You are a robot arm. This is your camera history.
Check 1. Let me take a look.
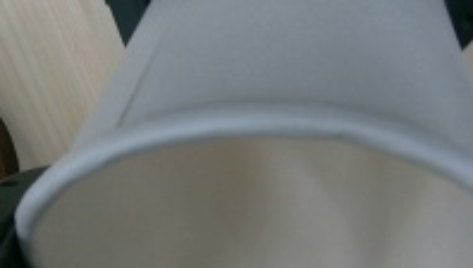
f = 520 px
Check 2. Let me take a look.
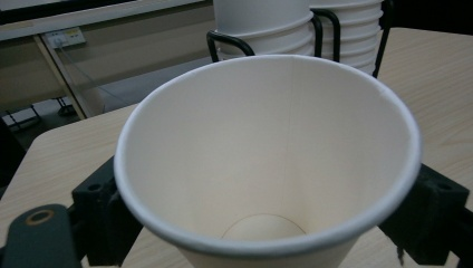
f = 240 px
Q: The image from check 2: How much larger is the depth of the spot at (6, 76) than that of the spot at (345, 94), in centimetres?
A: The spot at (6, 76) is farther from the camera than the spot at (345, 94) by 121.2 cm.
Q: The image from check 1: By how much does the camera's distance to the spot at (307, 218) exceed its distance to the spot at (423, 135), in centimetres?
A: The distance from the camera to the spot at (307, 218) minus the distance to the spot at (423, 135) comes out to 5.2 cm.
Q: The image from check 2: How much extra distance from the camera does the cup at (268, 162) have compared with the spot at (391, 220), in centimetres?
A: The camera's distance to the cup at (268, 162) is greater than its distance to the spot at (391, 220) by 4.3 cm.
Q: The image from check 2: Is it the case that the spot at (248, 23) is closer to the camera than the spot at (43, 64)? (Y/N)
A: Y.
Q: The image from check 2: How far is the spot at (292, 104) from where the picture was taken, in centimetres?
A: Looking through the camera, the spot at (292, 104) is about 9.9 cm away.
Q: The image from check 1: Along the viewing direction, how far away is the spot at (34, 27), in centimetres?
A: The estimated depth of the spot at (34, 27) from the camera is 23.8 cm.
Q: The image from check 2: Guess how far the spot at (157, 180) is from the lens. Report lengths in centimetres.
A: Relative to the camera, the spot at (157, 180) sits at a depth of 8.0 cm.
